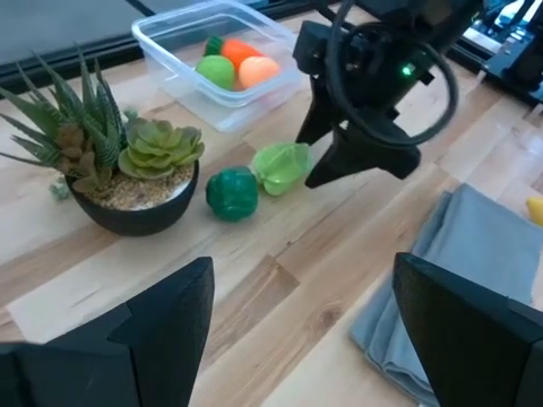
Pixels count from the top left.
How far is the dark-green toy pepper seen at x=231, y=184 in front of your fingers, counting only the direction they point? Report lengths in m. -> 0.213 metres.
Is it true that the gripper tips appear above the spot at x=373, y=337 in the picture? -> Yes.
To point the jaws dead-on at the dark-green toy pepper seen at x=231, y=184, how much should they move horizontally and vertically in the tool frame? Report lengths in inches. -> 1.7 inches to the left, 1.4 inches down.
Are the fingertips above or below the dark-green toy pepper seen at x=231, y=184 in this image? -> Below.
